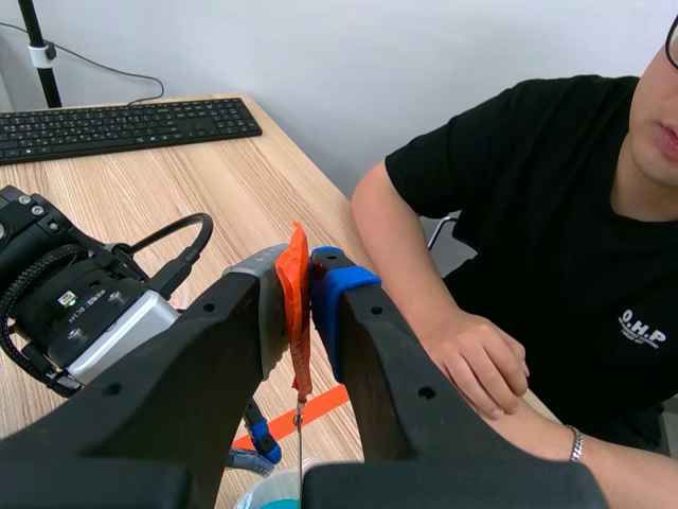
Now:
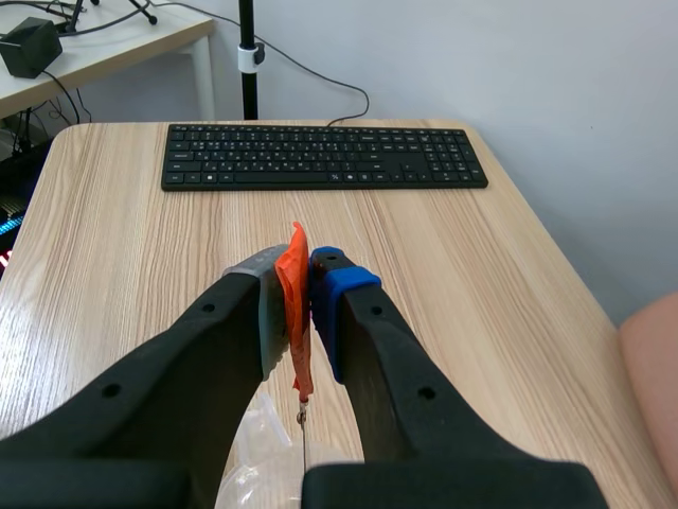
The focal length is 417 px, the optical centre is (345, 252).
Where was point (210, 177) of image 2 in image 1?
[28, 151]
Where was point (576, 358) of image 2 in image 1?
[326, 223]
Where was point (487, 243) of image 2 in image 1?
[264, 169]
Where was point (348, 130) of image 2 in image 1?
[145, 106]
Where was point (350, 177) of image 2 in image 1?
[152, 139]
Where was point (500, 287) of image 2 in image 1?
[275, 193]
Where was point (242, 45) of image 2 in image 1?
[31, 44]
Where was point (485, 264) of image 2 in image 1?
[264, 181]
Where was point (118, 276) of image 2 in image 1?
out of view
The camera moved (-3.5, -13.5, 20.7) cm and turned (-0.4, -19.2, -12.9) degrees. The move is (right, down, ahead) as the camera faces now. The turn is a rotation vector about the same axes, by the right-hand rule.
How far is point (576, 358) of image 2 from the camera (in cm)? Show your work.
In image 1: (326, 223)
Lens distortion: small
Corrected for the turn = (326, 223) rotated by (0.4, 19.2, 12.9) degrees = (476, 231)
Disparity in y = 231 - 358 = -127 px
Pixels from centre = 231 - 252 = -21 px
Depth = (focal length × move down - pixels from centre × move ahead) / disparity = (417 × (-13.5) - (-21) × 20.7) / (-127) = (-5629.5 - (-434.7)) / (-127) = -5194.8 / (-127) = 40.9 cm
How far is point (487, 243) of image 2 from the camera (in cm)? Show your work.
In image 1: (264, 169)
Lens distortion: small
Corrected for the turn = (264, 169) rotated by (0.4, 19.2, 12.9) degrees = (425, 166)
Disparity in y = 166 - 243 = -77 px
Pixels from centre = 166 - 252 = -86 px
Depth = (focal length × move down - pixels from centre × move ahead) / disparity = (417 × (-13.5) - (-86) × 20.7) / (-77) = (-5629.5 - (-1780.2)) / (-77) = -3849.3 / (-77) = 50.0 cm
